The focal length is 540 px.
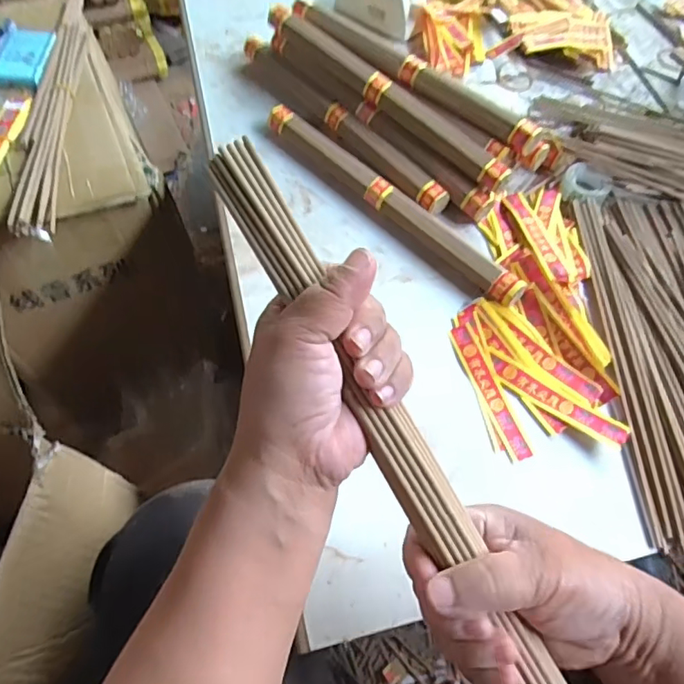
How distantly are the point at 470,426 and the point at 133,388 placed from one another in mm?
531

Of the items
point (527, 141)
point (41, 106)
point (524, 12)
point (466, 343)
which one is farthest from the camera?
point (524, 12)

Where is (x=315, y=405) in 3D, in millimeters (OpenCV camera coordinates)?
(-12, 28, 235)

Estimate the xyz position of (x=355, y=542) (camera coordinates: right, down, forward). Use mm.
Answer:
(9, 138, 370)

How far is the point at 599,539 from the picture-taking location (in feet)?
1.25

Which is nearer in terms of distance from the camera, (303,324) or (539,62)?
(303,324)

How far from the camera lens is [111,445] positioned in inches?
27.63

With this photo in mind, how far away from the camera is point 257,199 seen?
0.828ft

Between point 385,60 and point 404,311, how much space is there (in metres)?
0.28

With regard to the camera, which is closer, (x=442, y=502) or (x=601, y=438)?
(x=442, y=502)

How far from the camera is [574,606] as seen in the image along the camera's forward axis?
24.4 cm

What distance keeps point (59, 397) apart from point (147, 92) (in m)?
0.77

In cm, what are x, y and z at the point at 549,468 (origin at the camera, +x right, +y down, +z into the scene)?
(15.5, 9.4, 40.3)

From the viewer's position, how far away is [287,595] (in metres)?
0.25

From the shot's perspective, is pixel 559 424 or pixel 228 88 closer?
pixel 559 424

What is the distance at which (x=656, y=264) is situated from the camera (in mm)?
488

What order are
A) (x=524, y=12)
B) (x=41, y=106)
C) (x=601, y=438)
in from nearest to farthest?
(x=601, y=438) → (x=41, y=106) → (x=524, y=12)

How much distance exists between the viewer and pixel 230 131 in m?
0.58

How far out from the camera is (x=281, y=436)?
0.767ft

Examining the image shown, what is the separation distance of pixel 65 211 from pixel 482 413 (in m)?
0.46

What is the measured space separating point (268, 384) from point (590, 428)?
28.4 cm

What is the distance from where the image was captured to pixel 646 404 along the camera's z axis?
1.376 feet
